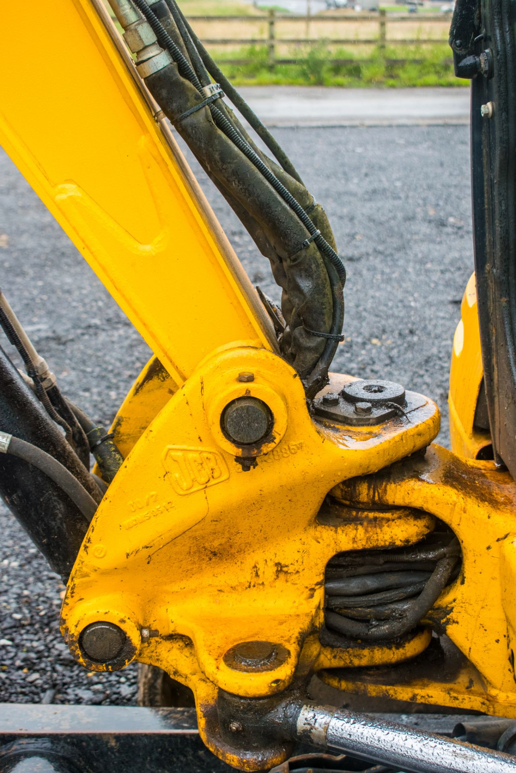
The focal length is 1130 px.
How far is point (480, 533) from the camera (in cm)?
138.0
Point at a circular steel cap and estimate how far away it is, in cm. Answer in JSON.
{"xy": [256, 656], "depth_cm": 135.4}
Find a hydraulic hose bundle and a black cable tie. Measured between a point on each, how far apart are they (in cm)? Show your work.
Hydraulic hose bundle: pixel (388, 588), depth ≈ 142.4 cm
Black cable tie: pixel (200, 105), depth ≈ 128.5 cm
Offset in the image plane ≈ 62.1 cm
Depth offset = 142.4 - 128.5 = 13.9 cm
Straight-line distance = √(offset in the image plane² + depth offset²) = √(62.1² + 13.9²) = 63.6 cm
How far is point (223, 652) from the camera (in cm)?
137.2
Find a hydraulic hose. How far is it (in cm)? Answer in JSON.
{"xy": [406, 618], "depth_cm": 140.6}
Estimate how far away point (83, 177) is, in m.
1.31
